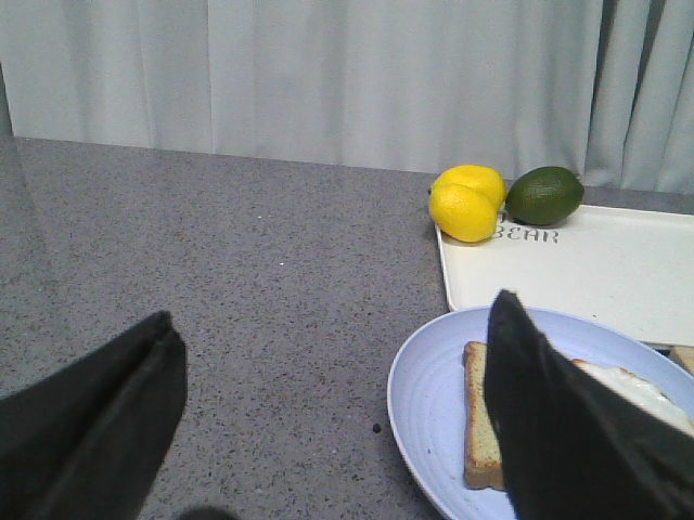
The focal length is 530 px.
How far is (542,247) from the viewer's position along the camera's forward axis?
0.59 meters

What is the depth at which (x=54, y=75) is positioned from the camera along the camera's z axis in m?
0.73

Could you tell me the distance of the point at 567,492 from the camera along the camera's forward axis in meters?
0.08

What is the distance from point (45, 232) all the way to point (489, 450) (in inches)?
18.80

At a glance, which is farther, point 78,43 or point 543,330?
point 78,43

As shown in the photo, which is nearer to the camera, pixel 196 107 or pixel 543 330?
pixel 543 330

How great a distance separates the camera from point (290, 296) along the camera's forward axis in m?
0.48

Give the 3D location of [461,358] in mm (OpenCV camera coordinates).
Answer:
(87, 93, 408)

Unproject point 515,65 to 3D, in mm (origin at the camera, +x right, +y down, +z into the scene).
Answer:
(216, -220, 689)

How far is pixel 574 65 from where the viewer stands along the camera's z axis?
678mm

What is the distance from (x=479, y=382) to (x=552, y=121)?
473 mm

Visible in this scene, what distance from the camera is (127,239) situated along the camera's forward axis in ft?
1.80

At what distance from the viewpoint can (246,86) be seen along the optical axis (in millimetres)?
716

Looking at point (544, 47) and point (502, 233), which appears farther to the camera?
point (544, 47)

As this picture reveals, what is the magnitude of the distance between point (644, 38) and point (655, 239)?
252 millimetres

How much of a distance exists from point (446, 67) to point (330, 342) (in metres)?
0.43

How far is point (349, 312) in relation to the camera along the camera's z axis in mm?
466

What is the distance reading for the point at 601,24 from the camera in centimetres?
65.2

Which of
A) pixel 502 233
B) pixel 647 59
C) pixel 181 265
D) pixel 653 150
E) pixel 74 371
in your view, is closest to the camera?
pixel 74 371

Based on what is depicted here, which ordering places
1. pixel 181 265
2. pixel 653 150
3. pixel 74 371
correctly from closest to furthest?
pixel 74 371, pixel 181 265, pixel 653 150

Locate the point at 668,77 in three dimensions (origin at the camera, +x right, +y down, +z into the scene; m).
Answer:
(0.404, -0.200, 0.675)

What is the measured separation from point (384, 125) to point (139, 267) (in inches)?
15.12

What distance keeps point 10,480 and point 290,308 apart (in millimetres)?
407
